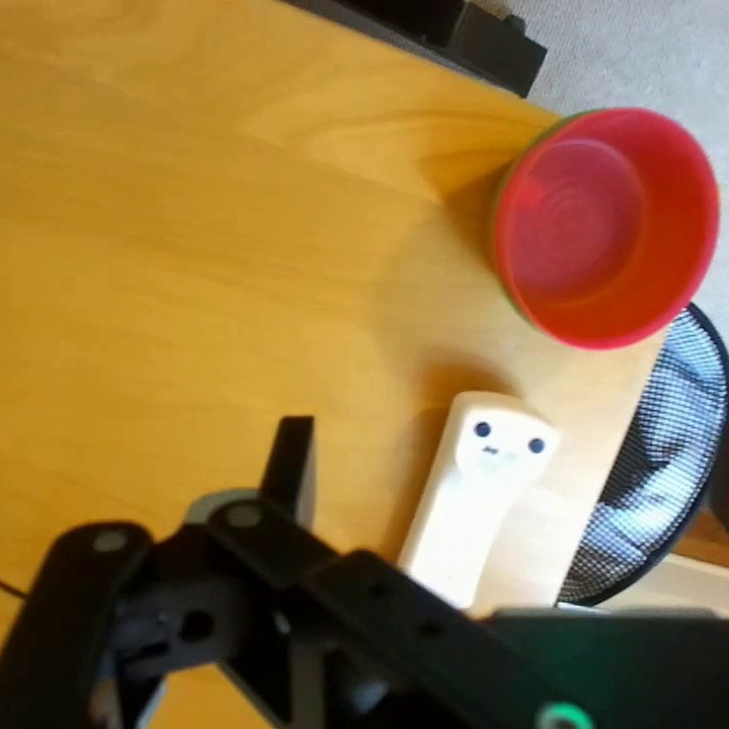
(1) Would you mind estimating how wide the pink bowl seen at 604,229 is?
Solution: roughly 0.116 m
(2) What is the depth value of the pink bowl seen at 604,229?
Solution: roughly 0.413 m
